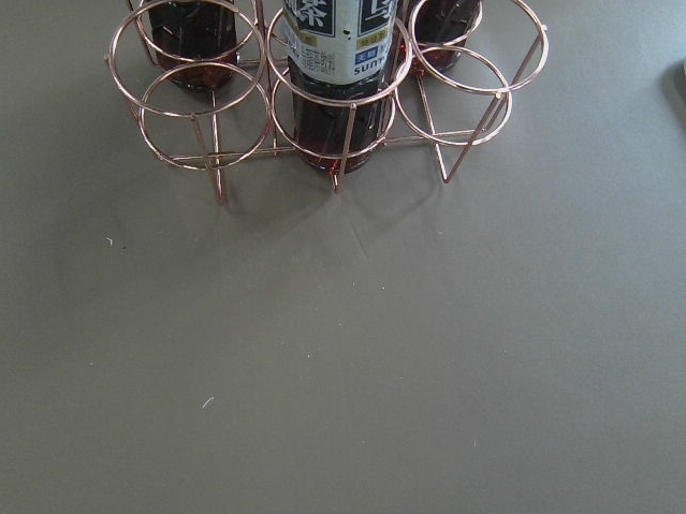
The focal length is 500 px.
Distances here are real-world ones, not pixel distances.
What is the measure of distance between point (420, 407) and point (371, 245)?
123mm

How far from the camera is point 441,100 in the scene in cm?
43.1

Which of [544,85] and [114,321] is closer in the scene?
[114,321]

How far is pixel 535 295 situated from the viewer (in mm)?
381

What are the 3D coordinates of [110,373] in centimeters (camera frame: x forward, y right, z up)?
(33.1, -15.4, -7.8)

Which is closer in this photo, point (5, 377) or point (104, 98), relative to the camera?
point (5, 377)

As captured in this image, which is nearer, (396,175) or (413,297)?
(413,297)

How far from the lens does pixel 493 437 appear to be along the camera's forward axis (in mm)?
343

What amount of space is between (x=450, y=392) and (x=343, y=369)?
7.7 centimetres

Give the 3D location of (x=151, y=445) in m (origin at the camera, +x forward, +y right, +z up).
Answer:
(0.319, -0.122, -0.121)

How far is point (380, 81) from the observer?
315 mm

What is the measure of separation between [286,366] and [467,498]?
148mm

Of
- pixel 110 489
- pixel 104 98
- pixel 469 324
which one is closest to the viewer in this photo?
pixel 110 489

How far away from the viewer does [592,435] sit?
0.350 m

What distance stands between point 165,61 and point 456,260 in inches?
10.68

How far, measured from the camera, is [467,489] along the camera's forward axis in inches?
12.99

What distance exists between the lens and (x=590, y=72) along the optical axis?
0.459 metres

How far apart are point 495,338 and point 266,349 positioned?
16.6cm

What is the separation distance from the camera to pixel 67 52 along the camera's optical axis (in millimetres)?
410

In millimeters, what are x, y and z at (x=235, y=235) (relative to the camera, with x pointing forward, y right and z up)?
(372, -80, 16)

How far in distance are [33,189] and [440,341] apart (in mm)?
319

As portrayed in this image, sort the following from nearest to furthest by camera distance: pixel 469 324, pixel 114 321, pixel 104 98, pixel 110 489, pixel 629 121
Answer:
pixel 110 489
pixel 114 321
pixel 469 324
pixel 104 98
pixel 629 121

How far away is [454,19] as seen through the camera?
1.217ft
